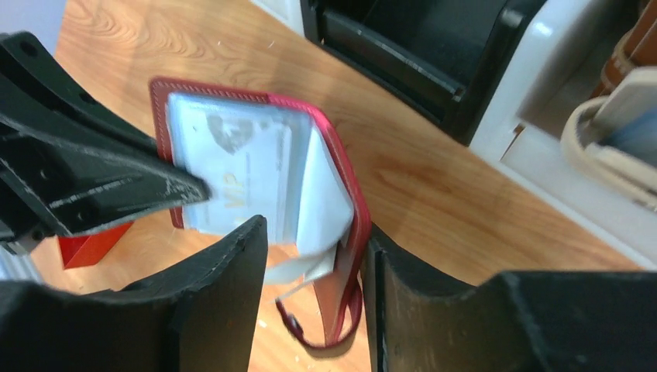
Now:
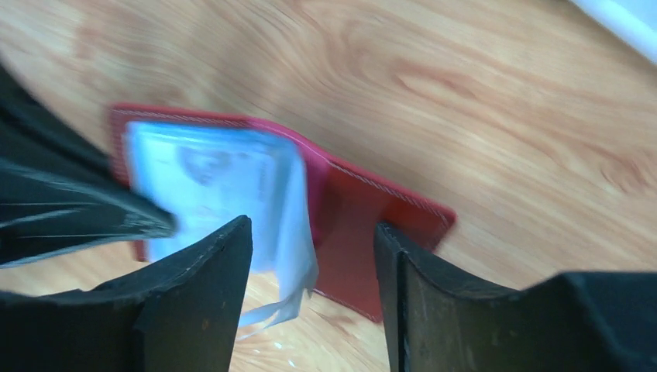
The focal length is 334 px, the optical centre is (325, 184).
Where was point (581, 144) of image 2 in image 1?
[576, 251]
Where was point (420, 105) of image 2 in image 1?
[399, 200]
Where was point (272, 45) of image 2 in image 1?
hidden
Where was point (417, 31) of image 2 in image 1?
[396, 127]
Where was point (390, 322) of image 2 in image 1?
on the gripper
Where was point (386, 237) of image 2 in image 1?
on the gripper
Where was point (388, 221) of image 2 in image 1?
moved
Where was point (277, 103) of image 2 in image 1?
hidden
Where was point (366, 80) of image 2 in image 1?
hidden
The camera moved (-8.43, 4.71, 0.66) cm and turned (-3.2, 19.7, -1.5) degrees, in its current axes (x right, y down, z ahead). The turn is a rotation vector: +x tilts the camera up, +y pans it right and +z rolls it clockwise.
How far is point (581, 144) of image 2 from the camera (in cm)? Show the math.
In image 1: (576, 251)
Lens distortion: small
With the camera's turn undone = (576, 251) rotated by (3.2, -19.7, 1.5) degrees = (426, 227)
Parallax in x = 426 − 581 = -155 px
Pixels from centre = 426 − 325 = 101 px
Depth = (focal length × move right − pixels from centre × move ahead) ÷ parallax = (334 × (-8.43) − 101 × 0.66) ÷ (-155) = (-2815.62 − 66.66) ÷ (-155) = -2882.28 ÷ (-155) = 18.6 cm
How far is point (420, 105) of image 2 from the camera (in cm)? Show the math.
In image 1: (399, 200)
Lens distortion: small
With the camera's turn undone = (399, 200) rotated by (3.2, -19.7, 1.5) degrees = (283, 181)
Parallax in x = 283 − 420 = -137 px
Pixels from centre = 283 − 325 = -42 px
Depth = (focal length × move right − pixels from centre × move ahead) ÷ parallax = (334 × (-8.43) − (-42) × 0.66) ÷ (-137) = (-2815.62 − (-27.72)) ÷ (-137) = -2787.9 ÷ (-137) = 20.3 cm
